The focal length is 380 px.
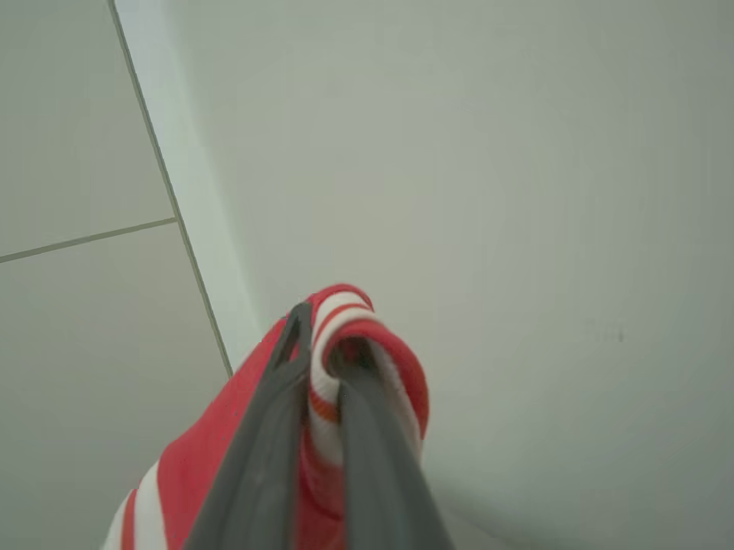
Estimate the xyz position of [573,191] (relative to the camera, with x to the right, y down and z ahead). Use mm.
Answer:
(221, -89, 423)

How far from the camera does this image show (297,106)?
0.621 m

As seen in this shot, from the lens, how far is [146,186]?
0.693 metres

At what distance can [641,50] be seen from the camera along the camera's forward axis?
341mm

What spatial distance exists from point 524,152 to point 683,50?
0.150m

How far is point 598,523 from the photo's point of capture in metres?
0.478

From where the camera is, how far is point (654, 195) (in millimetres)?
377

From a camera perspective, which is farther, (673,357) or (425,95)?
(425,95)

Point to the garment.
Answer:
(366,328)

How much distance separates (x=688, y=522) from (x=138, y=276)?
0.900 m

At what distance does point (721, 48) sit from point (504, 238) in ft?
0.809

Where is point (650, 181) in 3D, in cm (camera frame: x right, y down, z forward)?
(26.9, -8.9, 37.6)

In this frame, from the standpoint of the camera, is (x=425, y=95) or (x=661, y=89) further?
(x=425, y=95)

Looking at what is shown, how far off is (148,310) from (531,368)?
0.696 meters

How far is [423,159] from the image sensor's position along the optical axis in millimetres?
538

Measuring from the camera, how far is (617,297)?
0.419m

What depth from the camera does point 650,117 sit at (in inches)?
14.13

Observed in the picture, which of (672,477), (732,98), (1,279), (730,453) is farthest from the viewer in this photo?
(1,279)
